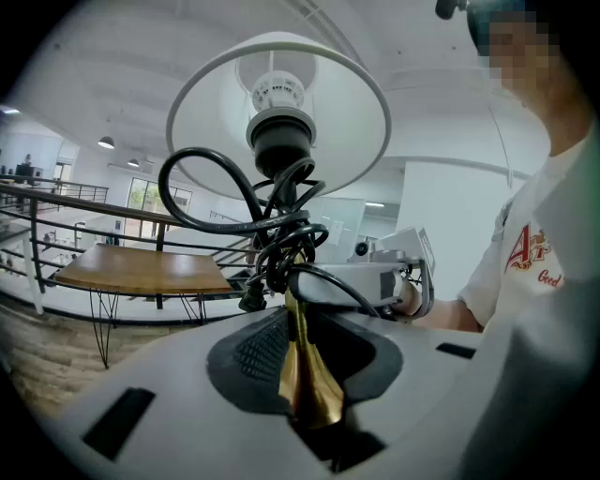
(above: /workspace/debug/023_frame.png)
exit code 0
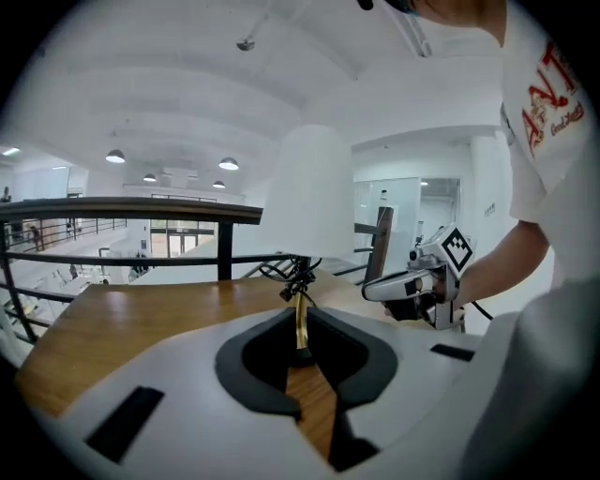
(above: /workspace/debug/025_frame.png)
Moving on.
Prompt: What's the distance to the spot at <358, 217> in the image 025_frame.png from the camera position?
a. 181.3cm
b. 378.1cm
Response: b

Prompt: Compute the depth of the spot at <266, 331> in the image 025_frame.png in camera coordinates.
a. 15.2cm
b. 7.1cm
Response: b

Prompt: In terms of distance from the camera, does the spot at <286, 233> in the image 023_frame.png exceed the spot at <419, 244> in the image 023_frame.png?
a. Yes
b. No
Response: b

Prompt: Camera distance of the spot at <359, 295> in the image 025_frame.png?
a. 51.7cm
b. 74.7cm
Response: a

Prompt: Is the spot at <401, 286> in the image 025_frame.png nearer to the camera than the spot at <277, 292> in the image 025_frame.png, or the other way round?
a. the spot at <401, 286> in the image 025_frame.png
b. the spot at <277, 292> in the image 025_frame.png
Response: a

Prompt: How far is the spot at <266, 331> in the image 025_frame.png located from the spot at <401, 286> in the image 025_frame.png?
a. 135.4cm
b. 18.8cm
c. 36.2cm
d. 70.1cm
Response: b

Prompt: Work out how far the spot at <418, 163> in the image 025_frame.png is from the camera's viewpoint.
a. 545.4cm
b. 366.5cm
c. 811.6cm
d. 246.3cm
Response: d

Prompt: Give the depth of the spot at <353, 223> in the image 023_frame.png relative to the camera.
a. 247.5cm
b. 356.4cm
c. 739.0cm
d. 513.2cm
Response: b

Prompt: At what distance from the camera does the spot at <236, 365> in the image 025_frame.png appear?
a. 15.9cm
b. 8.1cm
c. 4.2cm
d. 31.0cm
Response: c

